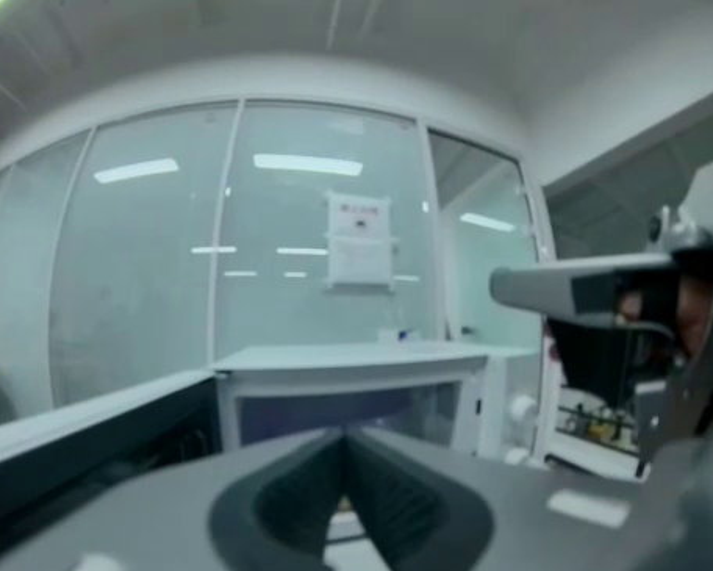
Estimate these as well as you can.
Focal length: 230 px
### Where along the depth axis is pixel (186, 282), counting from the camera? Tell me briefly.
Roughly 0.889 m.

### Who's farther from the camera here, pixel (490, 246) or pixel (255, 143)? Tell me briefly.
It would be pixel (490, 246).

### Let me know whether pixel (333, 235) is farther from the camera than 2 m.
no

### At what distance from the camera does pixel (246, 268) appear? Tell me briefly.
It's about 0.964 m away.

### what depth is pixel (397, 229) at
Tell me briefly.
The depth is 1.178 m.

